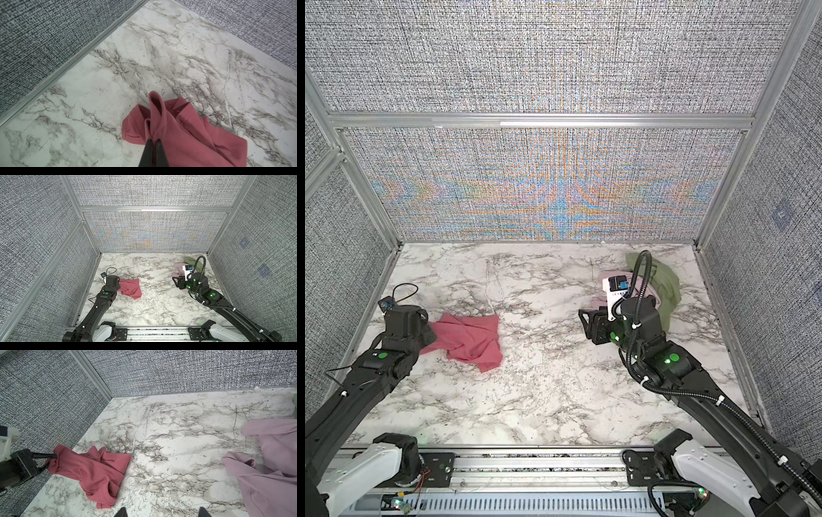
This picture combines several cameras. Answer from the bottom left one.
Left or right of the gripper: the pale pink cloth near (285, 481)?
Confirmed: right.

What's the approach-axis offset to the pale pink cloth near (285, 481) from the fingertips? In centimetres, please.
It's 9.6 cm.

